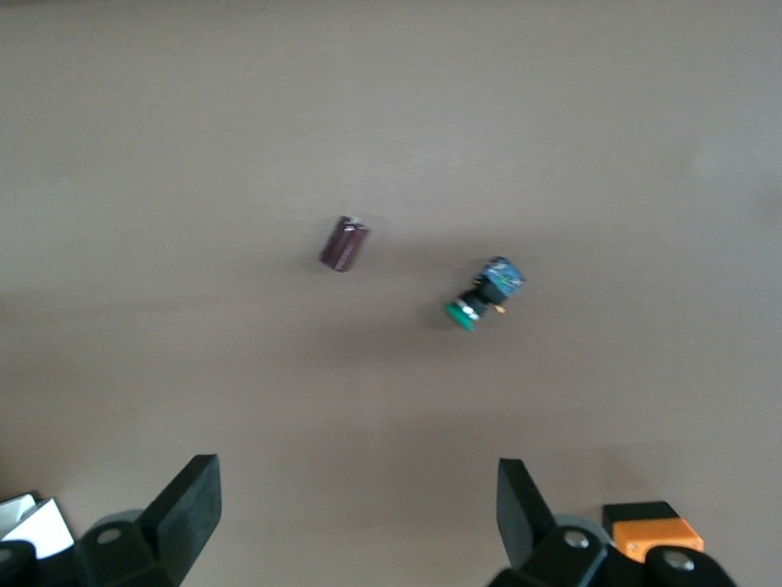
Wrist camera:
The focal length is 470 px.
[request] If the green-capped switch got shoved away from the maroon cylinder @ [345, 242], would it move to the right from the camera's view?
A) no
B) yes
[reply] B
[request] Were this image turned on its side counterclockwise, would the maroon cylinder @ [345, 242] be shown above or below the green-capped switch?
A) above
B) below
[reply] B
